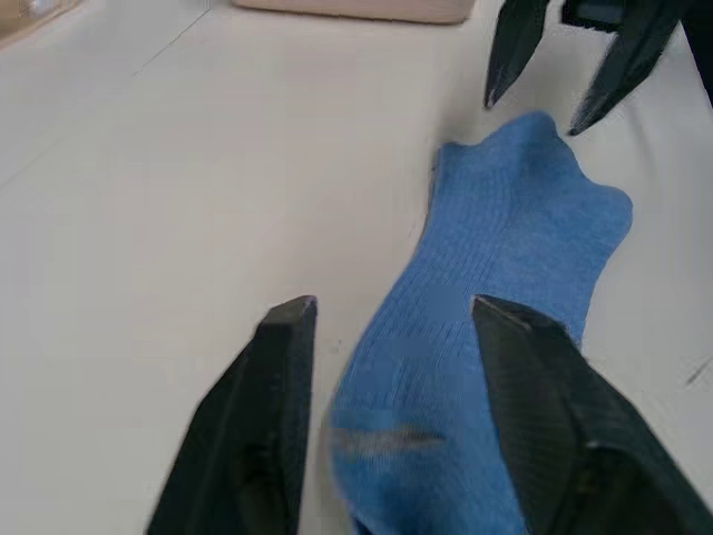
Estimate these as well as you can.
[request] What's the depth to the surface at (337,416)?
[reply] 5.8in.
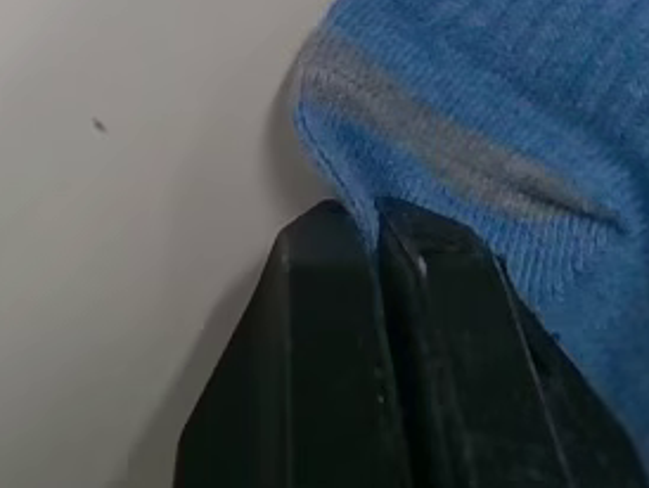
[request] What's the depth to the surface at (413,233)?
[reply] 3.3in.
